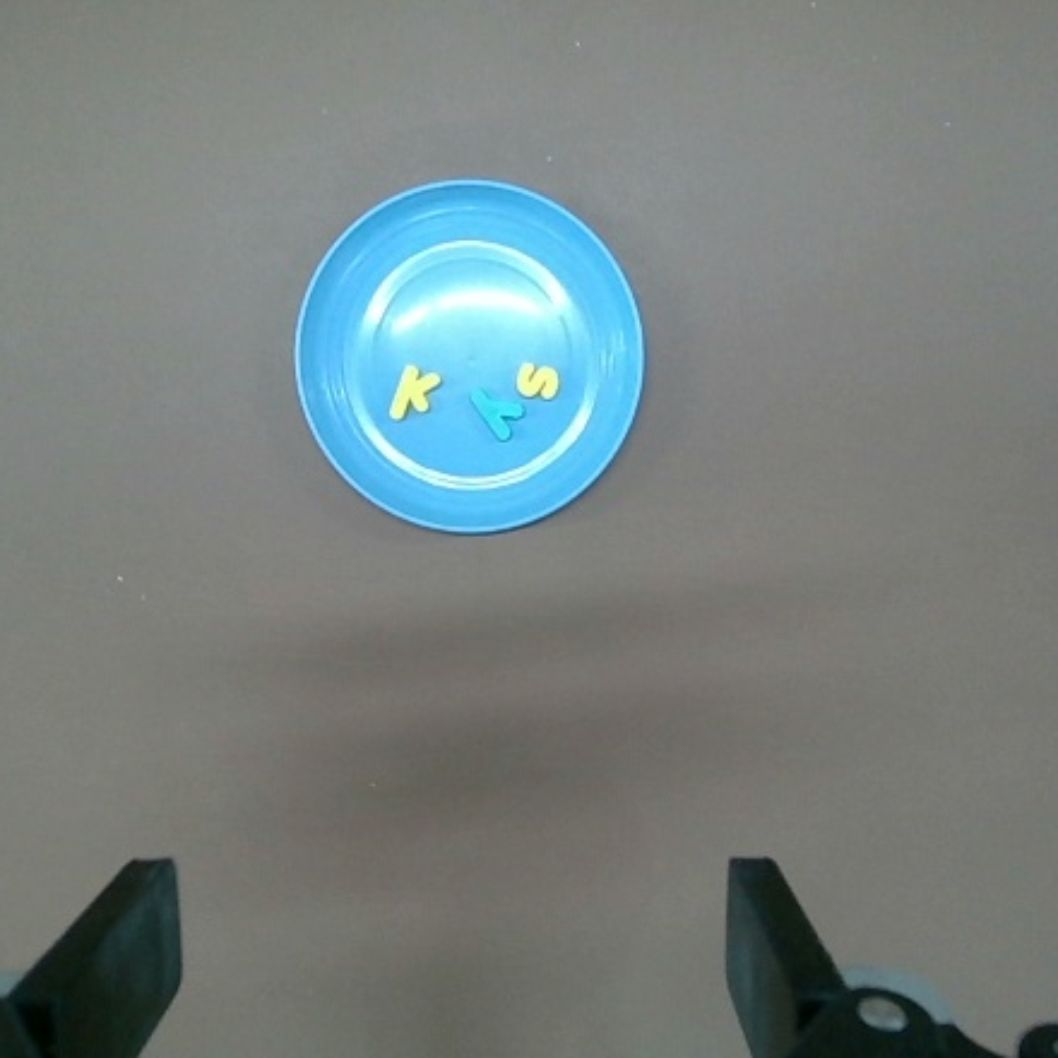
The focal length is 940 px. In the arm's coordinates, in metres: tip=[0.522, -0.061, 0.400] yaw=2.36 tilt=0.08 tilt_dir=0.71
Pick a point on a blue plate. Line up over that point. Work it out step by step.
Blue plate: at (467, 347)
Going straight down, the gripper lands at: (501, 525)
Offset right in the image ~ -0.018 m
Offset up in the image ~ 0.103 m
Image right, in the arm's axes = (cos(yaw), sin(yaw)) = (cos(2.36), sin(2.36)) = (-0.710, 0.704)
Image up, in the arm's axes = (-sin(yaw), cos(yaw)) = (-0.704, -0.710)
Move = offset right * image right + offset up * image up = -0.018 * (-0.710, 0.704) + 0.103 * (-0.704, -0.710) = (-0.060, -0.086) m
Goal = tip + move = (0.522, -0.061) + (-0.060, -0.086) = (0.462, -0.147) m
Distance to move = sqrt((-0.060)**2 + (-0.086)**2) = 0.105 m
Lined up before the move (within 0.02 m)? 0.105 >= 0.02, so no
